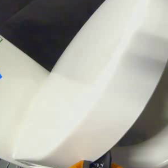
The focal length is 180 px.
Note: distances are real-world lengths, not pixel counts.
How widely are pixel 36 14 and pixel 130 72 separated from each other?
2.295 ft

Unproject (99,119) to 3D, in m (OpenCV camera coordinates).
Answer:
(0.010, 0.026, 0.116)

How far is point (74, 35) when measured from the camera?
0.747m

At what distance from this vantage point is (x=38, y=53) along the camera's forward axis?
88.6 cm

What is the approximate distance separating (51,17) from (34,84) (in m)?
0.344

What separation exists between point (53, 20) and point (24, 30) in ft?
0.535

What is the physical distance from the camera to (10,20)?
741 millimetres

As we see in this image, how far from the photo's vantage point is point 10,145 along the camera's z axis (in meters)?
0.415

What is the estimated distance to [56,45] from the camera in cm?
82.2

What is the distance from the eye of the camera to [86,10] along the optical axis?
2.088 ft

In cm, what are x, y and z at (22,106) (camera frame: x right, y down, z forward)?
(-17.2, 7.0, 48.7)

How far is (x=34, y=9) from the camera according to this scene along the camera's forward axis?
67.3cm

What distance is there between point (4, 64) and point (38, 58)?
435 mm

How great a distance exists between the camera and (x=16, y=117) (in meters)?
0.461

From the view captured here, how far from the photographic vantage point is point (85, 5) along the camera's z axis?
0.616 m

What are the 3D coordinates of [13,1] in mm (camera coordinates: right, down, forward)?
(-300, -392, 655)
